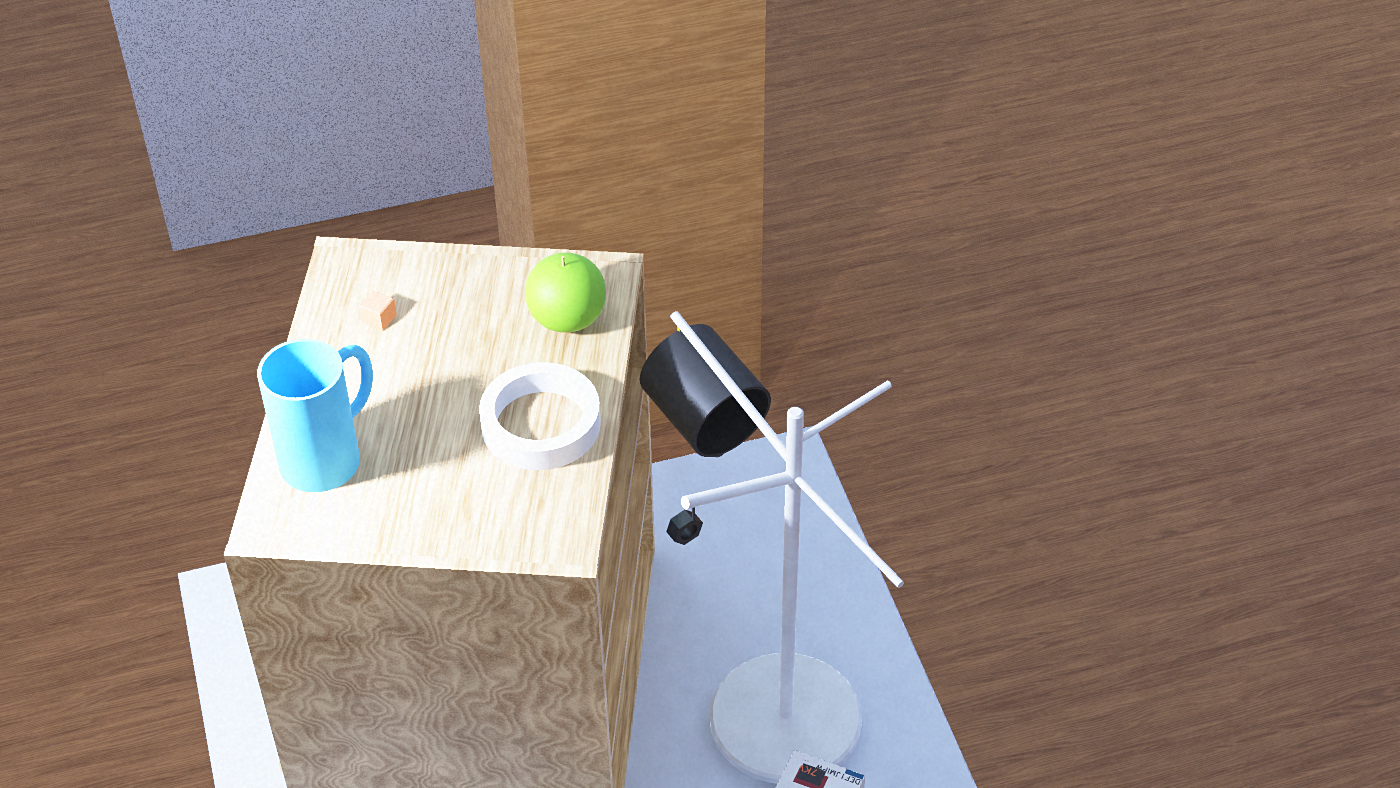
Tell me the distance between the nut located at 684,527 and the cube located at 377,310. Roughly 1.1 feet.
Say whether the mug located at 317,419 sits closer to the lens than the spot at 805,256 does. True or false? True.
depth of the cube located at 377,310 6.4 feet from the camera.
From where this photo was taken, how far away is the nut located at 684,527? It's roughly 6.1 feet from the lens.
Camera-to-spot at 608,427 range? The camera is 6.2 feet from the spot at 608,427.
Measure how far the mug located at 317,419 and the spot at 255,495 are from each other. Roughly 0.4 feet.
